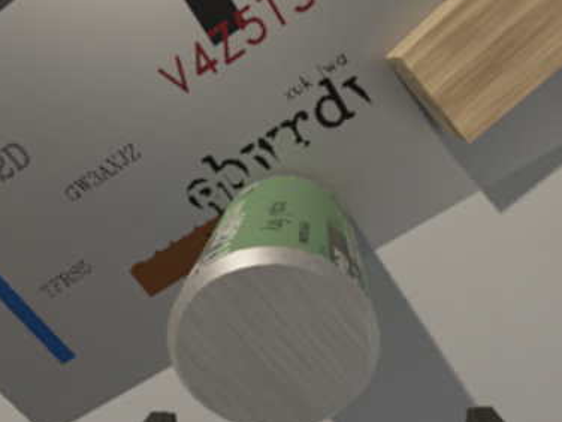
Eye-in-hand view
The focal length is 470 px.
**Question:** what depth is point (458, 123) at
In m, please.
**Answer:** 0.200 meters

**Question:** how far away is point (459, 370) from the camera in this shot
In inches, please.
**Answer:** 11.1 inches

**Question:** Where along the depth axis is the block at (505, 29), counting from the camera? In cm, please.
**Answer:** 18.8 centimeters

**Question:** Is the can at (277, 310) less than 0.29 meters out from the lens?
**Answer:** Yes

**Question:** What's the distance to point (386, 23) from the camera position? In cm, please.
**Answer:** 22.8 centimeters

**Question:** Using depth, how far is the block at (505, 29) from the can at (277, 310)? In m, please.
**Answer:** 0.144 meters

